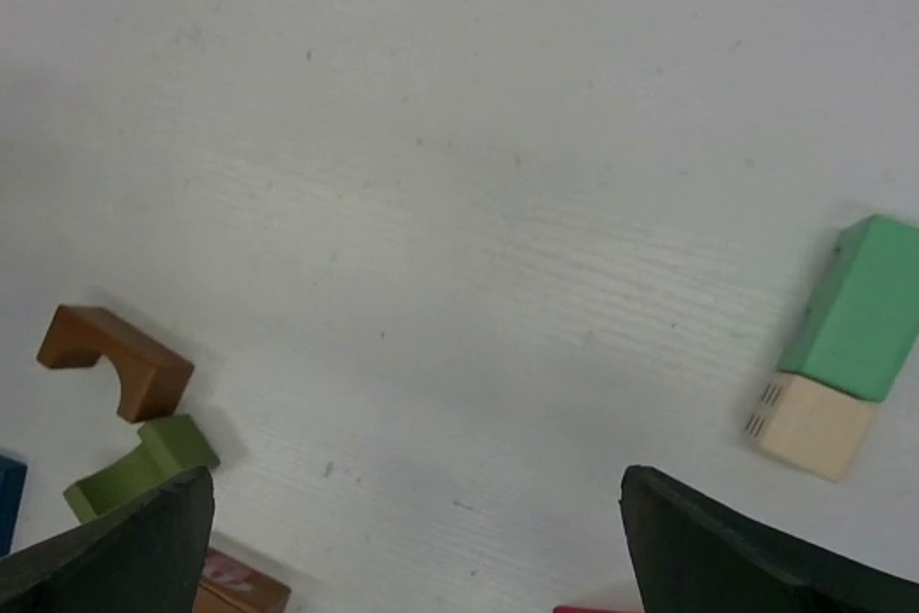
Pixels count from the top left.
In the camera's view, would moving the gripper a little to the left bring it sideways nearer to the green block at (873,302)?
No.

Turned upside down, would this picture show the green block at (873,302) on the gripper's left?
Yes.

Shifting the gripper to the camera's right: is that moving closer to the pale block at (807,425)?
Yes.

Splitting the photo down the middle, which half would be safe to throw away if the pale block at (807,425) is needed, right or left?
Left.

